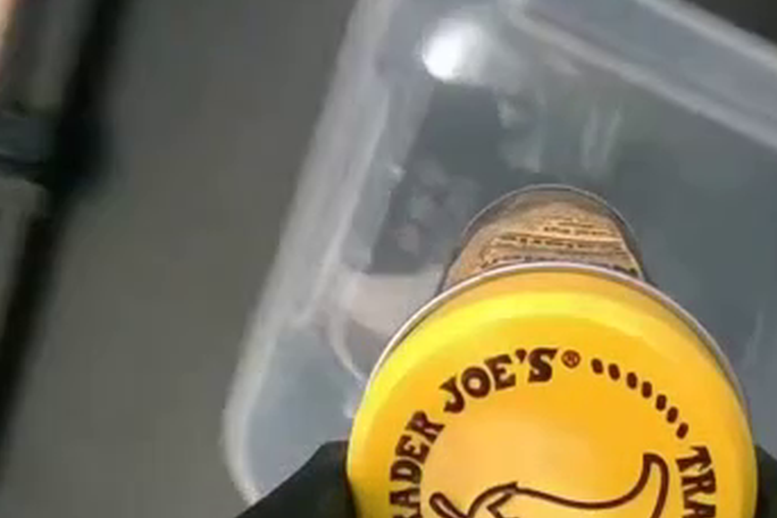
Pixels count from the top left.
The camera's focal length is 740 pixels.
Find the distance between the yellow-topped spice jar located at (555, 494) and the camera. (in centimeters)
8.4 cm
